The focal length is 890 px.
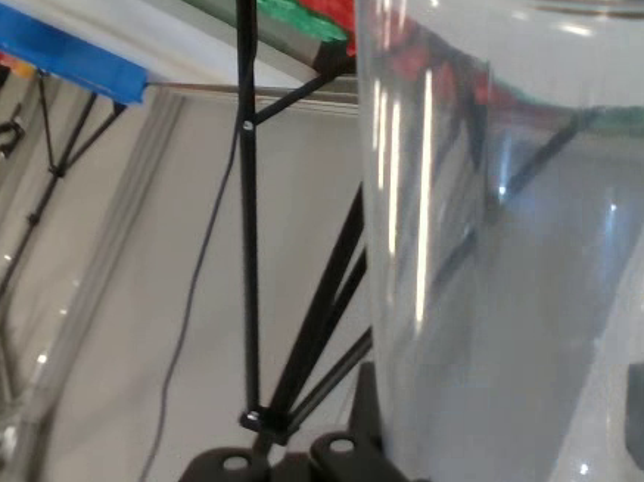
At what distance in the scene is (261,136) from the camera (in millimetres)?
2026

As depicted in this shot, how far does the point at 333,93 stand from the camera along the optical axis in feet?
5.240

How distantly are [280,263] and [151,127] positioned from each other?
4.084 feet

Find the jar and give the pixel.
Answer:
(568, 217)

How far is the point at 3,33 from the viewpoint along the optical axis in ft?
6.427

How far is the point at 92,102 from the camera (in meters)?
3.142

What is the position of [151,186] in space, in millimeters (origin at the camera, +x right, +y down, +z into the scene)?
(-530, -169, 2785)

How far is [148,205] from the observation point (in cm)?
273.6

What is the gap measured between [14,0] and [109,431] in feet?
3.662

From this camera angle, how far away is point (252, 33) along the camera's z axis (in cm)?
84.6

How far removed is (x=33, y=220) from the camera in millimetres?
2987

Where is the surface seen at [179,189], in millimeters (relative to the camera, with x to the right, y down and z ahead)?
(-405, -146, 2538)

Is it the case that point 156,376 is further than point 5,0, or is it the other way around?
point 156,376

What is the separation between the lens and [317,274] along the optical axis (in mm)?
1601

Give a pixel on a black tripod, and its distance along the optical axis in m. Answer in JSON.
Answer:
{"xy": [313, 325], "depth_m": 0.919}

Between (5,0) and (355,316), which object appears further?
(5,0)

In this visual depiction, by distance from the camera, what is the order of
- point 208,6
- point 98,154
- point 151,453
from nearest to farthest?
1. point 208,6
2. point 151,453
3. point 98,154

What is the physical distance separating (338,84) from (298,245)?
0.317m

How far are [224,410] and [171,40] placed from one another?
2.444ft
